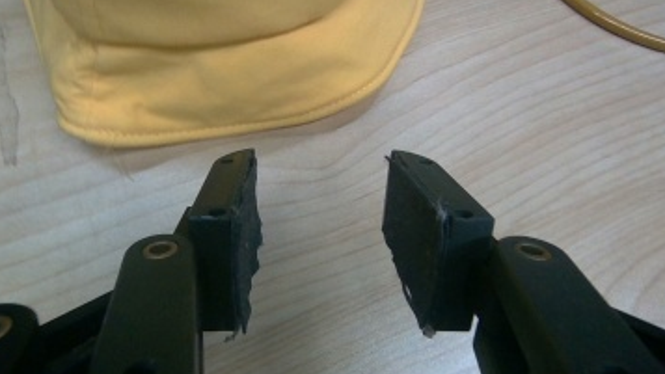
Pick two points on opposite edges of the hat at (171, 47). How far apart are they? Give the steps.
Physical size ≈ 14.7 cm
Endpoints: (40, 47), (405, 47)
Size in the image = 405 - 40 = 365 px
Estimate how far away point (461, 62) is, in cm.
18.6
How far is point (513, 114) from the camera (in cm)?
17.7
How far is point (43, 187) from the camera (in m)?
0.16
